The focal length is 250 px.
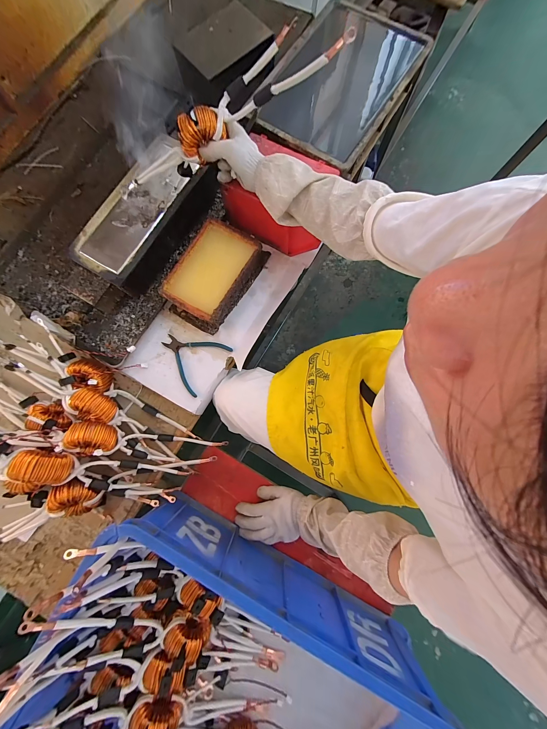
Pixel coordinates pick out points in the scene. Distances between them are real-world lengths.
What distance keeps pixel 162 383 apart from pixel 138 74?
81.0cm

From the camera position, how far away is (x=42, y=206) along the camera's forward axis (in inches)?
24.26

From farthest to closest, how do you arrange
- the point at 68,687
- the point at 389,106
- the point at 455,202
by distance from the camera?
the point at 389,106 → the point at 68,687 → the point at 455,202

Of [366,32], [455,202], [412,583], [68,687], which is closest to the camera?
[455,202]

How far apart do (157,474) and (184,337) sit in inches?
11.81

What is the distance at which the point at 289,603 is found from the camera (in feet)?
1.35

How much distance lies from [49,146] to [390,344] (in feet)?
3.25

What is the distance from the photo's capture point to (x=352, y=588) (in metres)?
0.54

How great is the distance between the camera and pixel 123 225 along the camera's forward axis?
1.703ft

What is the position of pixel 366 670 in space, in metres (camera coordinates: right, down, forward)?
(0.131, 0.432, 0.359)

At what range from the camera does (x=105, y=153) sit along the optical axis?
0.64 metres

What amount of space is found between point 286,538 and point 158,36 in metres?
1.17

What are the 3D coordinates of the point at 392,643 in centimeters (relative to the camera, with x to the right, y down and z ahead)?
(22.1, 51.7, 47.1)

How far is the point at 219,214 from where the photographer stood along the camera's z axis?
60.2cm

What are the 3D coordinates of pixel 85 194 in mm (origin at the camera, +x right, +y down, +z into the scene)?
(-460, -415, 623)

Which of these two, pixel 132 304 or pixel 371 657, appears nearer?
pixel 371 657

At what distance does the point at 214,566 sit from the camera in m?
0.41

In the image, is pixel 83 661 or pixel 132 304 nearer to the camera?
pixel 83 661

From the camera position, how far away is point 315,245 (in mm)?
515

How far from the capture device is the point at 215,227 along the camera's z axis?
54.1 centimetres

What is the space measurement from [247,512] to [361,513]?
240mm

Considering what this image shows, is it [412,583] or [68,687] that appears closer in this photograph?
[412,583]

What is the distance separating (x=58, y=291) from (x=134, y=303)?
0.593ft
